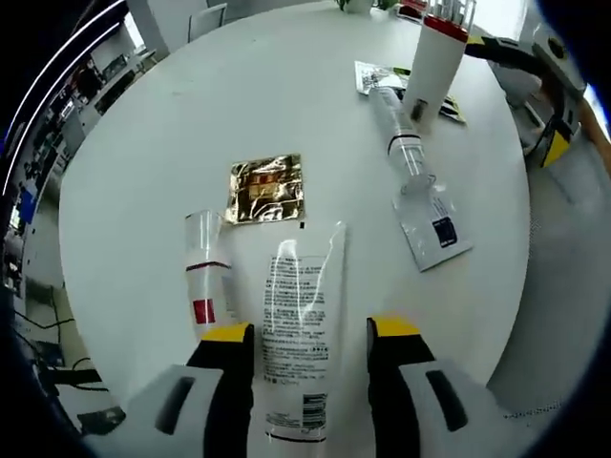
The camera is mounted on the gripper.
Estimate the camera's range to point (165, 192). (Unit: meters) Roughly 0.170 m from the viewpoint.
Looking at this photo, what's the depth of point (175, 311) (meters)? About 0.130 m.
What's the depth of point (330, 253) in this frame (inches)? It's 5.0 in away.
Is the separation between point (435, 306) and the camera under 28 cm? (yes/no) Yes.
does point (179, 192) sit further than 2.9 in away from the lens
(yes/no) Yes.
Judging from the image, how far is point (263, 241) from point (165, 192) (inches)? Straight line: 5.1 in.
